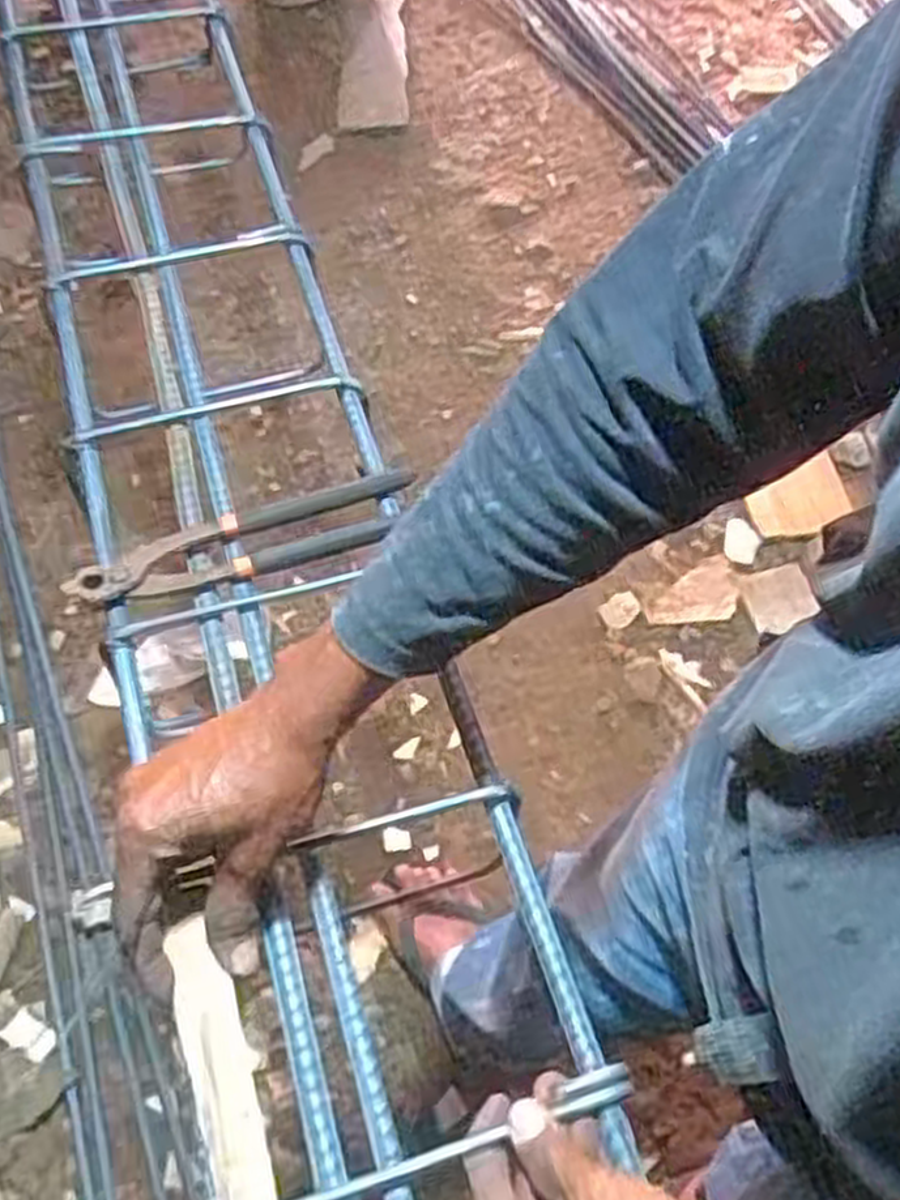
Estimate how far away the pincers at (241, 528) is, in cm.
66.1
